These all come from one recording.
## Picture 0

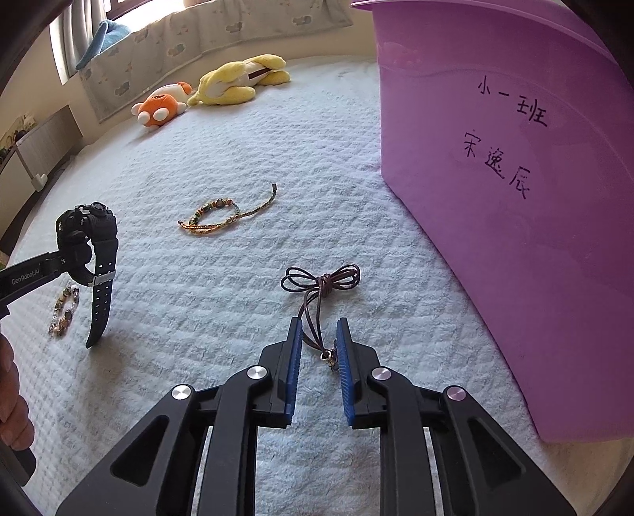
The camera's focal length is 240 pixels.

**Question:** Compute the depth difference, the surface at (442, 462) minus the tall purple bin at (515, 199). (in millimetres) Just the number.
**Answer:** -31

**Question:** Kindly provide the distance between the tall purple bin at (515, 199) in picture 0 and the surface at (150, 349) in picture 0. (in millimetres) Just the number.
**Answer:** 240

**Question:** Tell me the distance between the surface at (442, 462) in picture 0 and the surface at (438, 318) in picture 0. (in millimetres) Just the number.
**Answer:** 108

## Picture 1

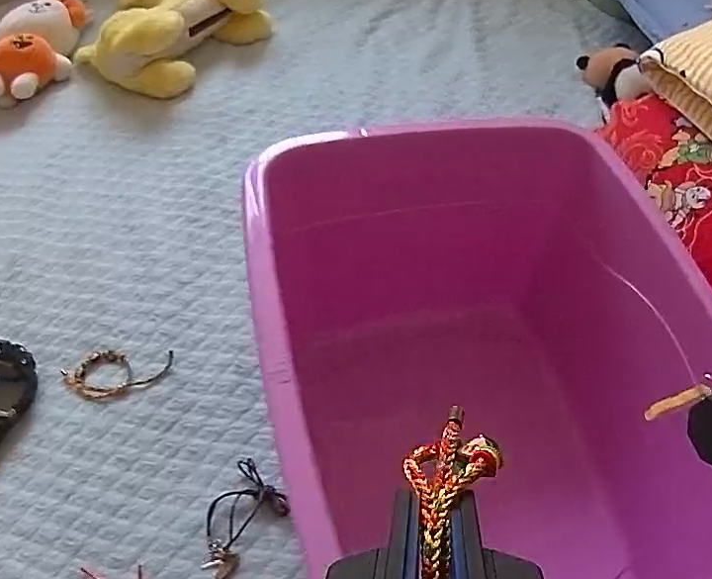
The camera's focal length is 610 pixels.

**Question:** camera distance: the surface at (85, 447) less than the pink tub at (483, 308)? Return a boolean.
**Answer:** True

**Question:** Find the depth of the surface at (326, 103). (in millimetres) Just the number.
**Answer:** 700

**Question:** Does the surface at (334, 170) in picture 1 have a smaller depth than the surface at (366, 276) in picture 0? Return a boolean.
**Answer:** False

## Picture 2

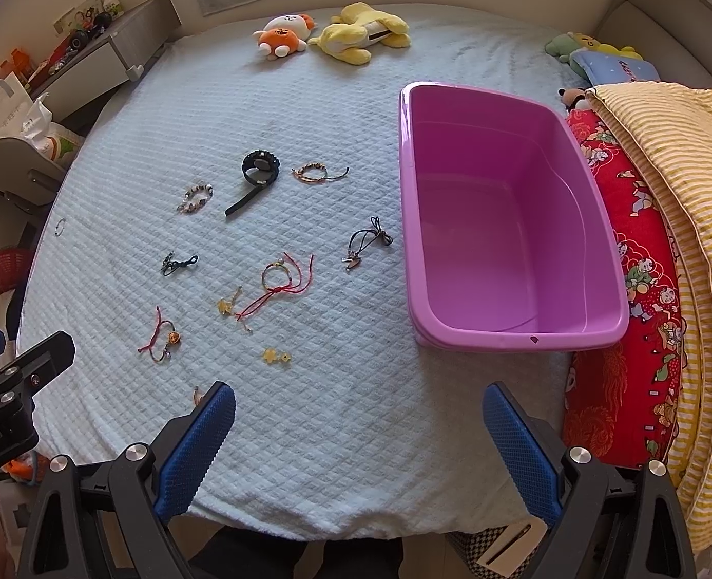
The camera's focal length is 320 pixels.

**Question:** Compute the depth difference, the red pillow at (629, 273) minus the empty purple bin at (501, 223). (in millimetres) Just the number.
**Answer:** -211

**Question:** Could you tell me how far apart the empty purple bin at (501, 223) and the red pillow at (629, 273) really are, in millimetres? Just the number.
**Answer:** 245

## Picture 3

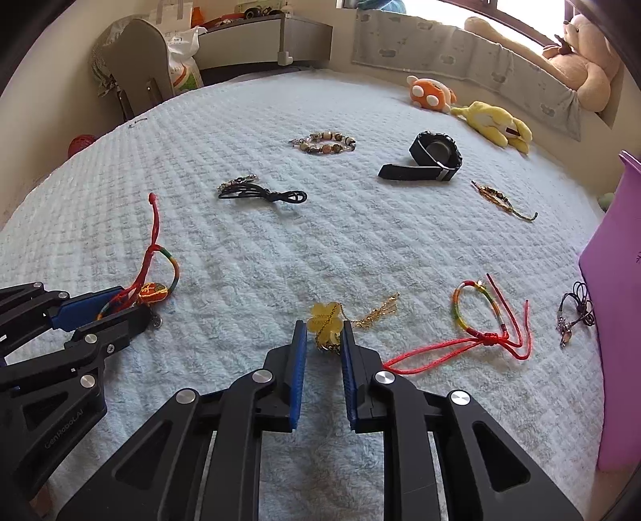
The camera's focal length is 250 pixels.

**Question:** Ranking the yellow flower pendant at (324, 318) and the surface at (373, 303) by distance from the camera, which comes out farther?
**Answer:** surface at (373, 303)

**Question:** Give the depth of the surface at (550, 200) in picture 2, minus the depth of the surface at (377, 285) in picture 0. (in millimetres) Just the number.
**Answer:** 233

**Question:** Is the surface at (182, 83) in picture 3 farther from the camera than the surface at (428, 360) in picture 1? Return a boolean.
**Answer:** True

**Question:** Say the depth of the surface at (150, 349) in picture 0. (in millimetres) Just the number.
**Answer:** 142

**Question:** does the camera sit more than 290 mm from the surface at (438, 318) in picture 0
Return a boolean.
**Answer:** False

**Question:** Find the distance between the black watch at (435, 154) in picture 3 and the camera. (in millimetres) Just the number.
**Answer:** 262

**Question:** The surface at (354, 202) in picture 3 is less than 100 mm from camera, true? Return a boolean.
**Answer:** False

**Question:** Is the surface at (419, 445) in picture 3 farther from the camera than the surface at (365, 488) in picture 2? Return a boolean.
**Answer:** False

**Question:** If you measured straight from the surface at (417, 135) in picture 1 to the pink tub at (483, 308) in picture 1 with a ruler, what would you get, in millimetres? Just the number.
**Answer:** 191

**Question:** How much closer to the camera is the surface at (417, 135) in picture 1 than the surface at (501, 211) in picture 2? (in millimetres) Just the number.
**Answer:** 106

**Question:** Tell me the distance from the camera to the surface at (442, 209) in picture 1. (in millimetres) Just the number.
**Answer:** 436

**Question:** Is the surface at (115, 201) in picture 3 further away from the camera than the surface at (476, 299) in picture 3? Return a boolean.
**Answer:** True

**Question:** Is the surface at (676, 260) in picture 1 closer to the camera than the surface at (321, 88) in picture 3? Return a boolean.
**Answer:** True

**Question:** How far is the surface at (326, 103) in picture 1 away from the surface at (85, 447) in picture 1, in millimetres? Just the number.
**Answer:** 467

